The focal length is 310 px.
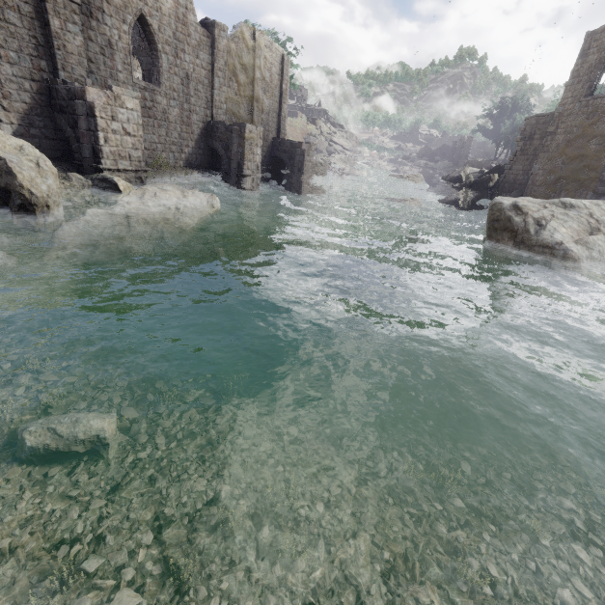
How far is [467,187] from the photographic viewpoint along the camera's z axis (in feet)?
108

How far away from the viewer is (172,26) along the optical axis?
55.7 ft

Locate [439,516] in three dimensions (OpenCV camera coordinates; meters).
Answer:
(1.79, 2.81, 4.06)

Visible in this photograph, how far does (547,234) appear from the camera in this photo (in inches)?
414

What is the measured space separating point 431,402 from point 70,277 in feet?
28.5

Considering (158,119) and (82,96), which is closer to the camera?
(82,96)

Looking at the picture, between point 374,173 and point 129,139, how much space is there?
35207 mm

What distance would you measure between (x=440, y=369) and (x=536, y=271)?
6.55 m

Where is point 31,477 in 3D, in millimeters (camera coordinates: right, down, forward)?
(-3250, 2092, 3686)

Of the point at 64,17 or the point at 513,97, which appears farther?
the point at 513,97

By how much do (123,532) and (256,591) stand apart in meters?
1.57

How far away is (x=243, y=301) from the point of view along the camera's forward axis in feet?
27.7

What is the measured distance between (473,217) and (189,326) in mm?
23947

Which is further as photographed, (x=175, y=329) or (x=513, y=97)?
(x=513, y=97)

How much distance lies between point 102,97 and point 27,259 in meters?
8.34

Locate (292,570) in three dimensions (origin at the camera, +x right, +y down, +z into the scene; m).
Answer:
(-0.11, 2.87, 3.31)

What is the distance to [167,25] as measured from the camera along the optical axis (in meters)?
16.7

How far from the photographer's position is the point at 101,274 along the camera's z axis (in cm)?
784

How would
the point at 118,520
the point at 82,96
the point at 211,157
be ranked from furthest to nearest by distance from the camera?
the point at 211,157, the point at 82,96, the point at 118,520

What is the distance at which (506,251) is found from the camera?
1129cm

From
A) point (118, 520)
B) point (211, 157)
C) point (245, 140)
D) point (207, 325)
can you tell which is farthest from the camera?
point (211, 157)

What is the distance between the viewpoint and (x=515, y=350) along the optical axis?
26.9 feet

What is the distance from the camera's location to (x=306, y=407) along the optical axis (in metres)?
5.47
